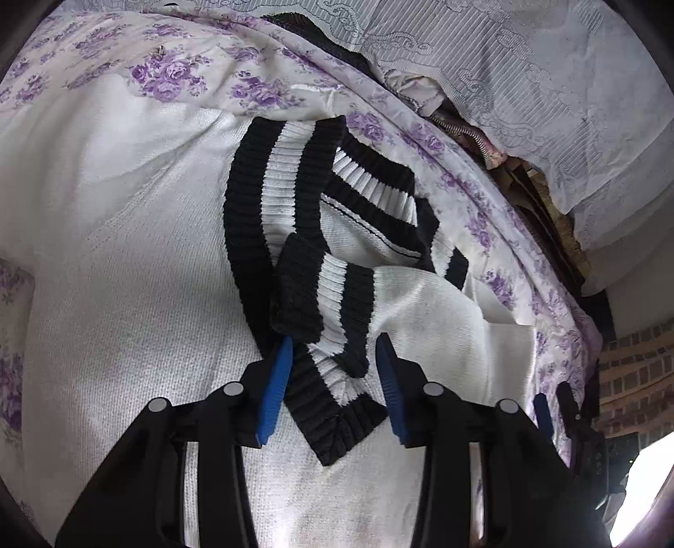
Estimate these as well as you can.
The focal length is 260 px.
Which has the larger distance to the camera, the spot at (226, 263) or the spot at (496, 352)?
spot at (496, 352)
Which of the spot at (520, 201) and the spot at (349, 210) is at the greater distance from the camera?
spot at (520, 201)
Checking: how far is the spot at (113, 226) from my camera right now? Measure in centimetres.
9.8
